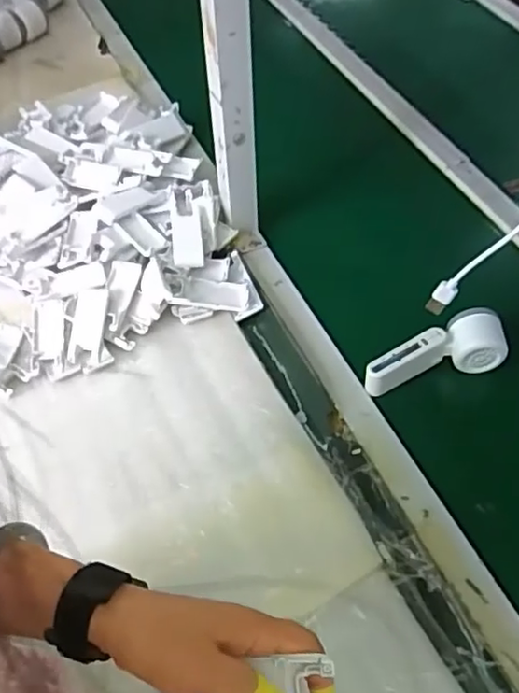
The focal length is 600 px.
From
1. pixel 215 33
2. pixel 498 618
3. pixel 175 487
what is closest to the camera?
pixel 498 618

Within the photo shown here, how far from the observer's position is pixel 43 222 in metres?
0.826

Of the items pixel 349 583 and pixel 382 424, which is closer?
pixel 349 583

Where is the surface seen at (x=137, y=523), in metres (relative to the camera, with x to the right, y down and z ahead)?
(-0.125, 0.182, 0.585)

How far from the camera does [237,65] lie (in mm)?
699

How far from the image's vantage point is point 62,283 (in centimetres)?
77.9

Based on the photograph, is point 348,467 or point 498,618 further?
point 348,467

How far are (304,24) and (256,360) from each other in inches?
31.42

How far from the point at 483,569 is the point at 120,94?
936 millimetres

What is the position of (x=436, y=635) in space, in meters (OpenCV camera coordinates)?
(0.159, 0.263, 0.520)

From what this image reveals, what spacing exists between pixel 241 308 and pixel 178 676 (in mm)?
520

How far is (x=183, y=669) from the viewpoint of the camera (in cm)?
28.5

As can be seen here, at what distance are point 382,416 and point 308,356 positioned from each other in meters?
0.113

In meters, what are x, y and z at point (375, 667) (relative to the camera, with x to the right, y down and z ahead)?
(0.101, 0.283, 0.497)

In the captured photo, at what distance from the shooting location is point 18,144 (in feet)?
3.000

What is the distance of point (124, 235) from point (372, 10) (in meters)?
1.158

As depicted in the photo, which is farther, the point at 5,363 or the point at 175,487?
the point at 5,363

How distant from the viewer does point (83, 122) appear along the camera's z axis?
98.1cm

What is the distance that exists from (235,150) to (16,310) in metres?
0.339

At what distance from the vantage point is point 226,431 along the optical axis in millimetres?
653

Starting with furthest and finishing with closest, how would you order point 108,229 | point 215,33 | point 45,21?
point 45,21, point 108,229, point 215,33

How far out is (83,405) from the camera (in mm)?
682

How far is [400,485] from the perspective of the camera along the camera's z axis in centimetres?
61.7
